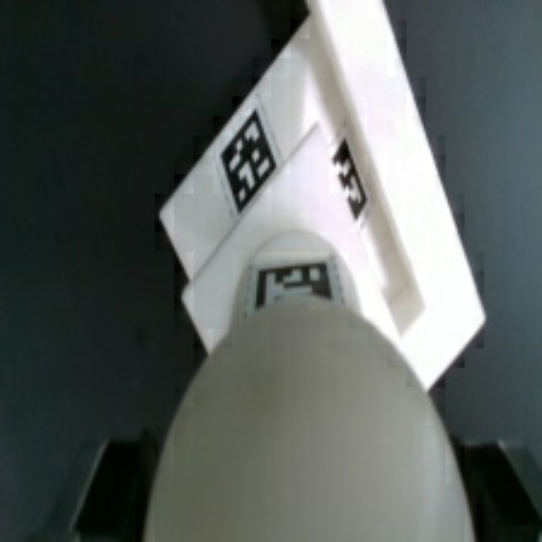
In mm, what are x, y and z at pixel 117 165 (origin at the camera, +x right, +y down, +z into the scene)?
(-75, -27, 183)

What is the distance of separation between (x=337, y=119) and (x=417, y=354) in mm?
69

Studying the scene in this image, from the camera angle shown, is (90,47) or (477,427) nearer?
(90,47)

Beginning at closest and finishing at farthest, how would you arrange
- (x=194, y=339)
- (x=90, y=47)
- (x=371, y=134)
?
(x=371, y=134), (x=90, y=47), (x=194, y=339)

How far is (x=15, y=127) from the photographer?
17.9 cm

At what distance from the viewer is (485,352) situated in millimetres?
204

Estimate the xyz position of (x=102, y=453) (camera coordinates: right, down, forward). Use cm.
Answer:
(-3.8, 2.3, 8.5)

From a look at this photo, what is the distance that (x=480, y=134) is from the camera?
185 millimetres

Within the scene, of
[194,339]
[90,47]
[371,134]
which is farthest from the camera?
[194,339]

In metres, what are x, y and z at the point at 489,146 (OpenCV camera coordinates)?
(0.104, -0.033, 0.186)

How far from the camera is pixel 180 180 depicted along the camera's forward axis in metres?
0.18

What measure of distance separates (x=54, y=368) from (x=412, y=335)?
17.8cm

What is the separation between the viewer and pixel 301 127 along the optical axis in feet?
0.53

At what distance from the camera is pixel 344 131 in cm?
17.0

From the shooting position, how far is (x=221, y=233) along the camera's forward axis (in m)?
0.17

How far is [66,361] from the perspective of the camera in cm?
19.8

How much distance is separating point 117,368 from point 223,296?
0.321 ft

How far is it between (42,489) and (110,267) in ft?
0.28

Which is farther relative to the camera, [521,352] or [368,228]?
[521,352]

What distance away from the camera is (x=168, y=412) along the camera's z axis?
204 mm

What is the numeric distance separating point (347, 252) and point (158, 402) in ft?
0.40

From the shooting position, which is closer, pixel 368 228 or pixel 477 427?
pixel 368 228

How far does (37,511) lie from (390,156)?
21.3cm
